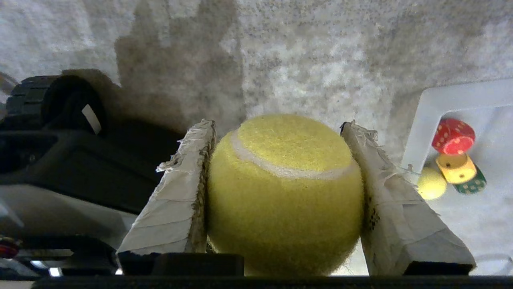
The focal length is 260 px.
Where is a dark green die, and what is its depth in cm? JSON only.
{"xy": [472, 185], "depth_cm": 50.0}
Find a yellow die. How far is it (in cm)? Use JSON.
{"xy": [457, 167], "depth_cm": 47.8}
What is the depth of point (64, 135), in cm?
28.4
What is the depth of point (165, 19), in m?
0.37
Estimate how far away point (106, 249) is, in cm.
28.4
